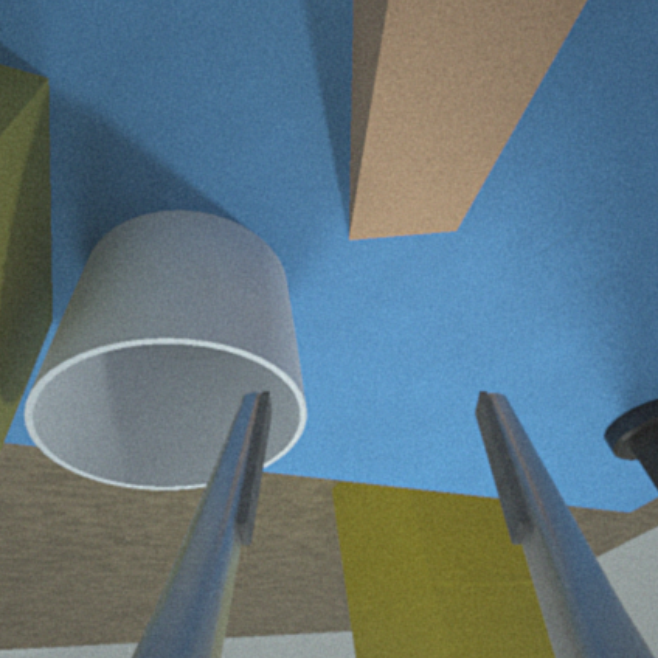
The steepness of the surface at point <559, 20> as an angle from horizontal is 25°.
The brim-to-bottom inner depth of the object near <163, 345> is 84mm.
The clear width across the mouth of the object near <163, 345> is 111mm.
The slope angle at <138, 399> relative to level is 88°.
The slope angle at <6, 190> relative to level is 90°.
